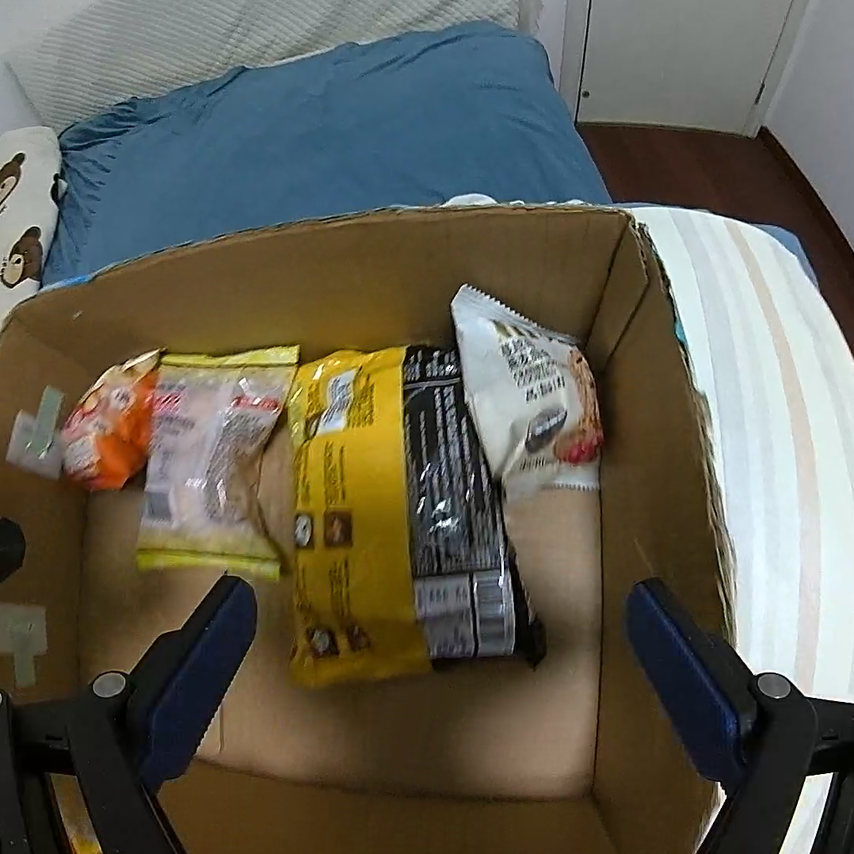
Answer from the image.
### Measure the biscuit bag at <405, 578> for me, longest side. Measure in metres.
0.144 meters

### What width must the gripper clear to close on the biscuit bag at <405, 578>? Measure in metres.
0.087 meters

